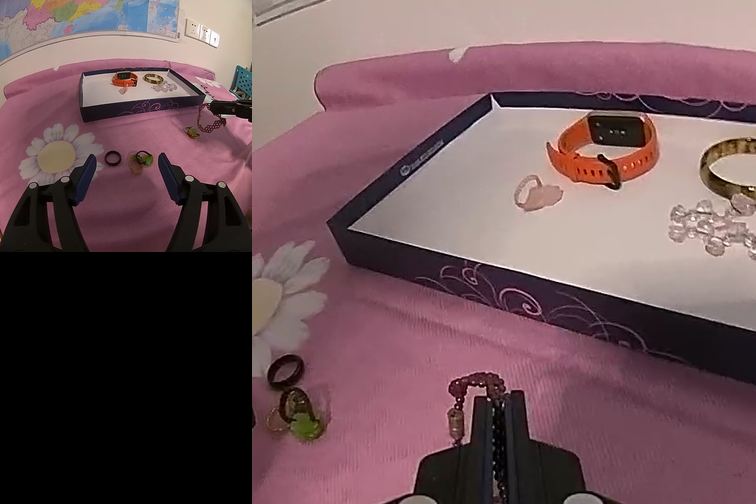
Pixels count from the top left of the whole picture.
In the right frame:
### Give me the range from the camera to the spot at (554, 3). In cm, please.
approximately 41.9 cm

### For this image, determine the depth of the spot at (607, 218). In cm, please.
approximately 28.0 cm

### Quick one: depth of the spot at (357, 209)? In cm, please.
approximately 31.4 cm

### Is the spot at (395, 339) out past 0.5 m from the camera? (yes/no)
no

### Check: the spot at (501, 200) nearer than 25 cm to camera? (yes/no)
no

